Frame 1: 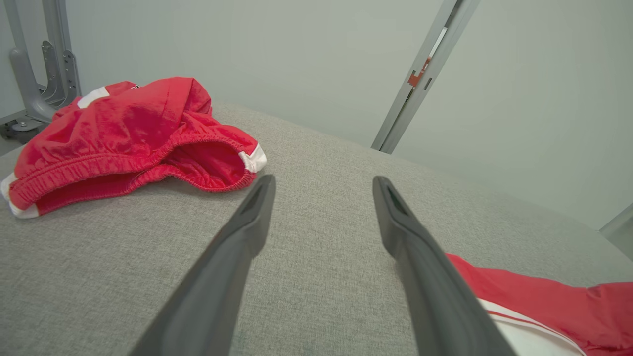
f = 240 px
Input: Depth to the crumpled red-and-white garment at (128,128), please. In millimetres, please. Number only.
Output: 211
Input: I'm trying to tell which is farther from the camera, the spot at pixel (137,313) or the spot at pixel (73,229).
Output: spot at pixel (73,229)
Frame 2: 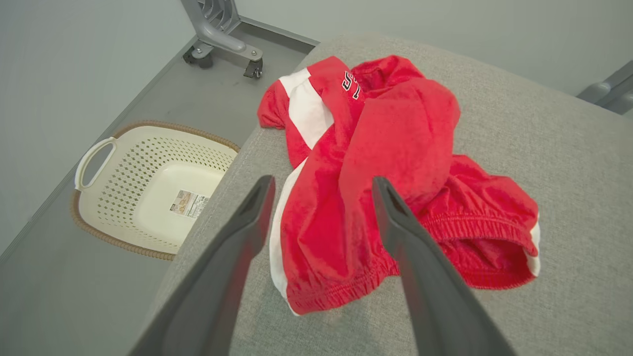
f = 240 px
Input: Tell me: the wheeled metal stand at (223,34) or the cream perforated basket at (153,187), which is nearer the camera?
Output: cream perforated basket
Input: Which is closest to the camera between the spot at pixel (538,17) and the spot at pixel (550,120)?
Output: spot at pixel (550,120)
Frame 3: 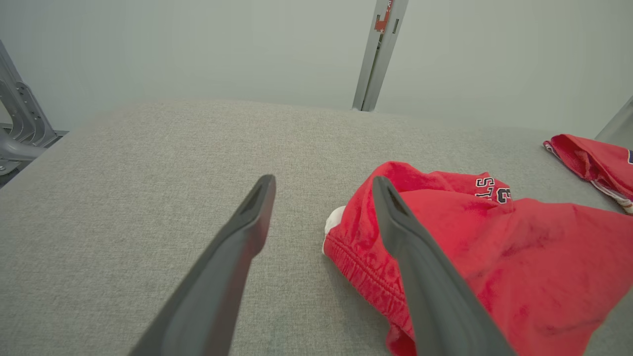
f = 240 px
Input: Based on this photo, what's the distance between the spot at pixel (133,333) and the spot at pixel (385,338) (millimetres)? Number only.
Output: 175
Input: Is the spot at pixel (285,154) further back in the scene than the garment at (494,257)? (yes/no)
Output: yes
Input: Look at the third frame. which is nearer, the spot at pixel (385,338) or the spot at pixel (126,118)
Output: spot at pixel (385,338)
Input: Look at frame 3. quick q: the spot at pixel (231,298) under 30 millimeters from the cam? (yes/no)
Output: no
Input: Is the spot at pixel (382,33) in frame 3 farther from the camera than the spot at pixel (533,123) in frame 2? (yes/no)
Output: yes
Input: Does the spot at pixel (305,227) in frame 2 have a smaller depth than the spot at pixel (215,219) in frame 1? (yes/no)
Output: yes
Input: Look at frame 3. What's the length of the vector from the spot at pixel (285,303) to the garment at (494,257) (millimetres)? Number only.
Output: 163
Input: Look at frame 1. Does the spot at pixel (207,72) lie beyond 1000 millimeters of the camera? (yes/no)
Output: no
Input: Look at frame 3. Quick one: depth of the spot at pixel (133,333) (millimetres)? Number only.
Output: 155
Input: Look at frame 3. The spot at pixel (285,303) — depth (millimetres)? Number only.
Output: 181
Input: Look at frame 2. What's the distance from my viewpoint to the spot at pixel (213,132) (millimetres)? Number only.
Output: 680
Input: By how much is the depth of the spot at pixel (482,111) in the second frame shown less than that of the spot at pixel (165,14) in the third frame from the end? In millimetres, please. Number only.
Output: 368
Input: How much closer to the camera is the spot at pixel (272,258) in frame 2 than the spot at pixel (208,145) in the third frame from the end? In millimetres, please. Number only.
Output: 54
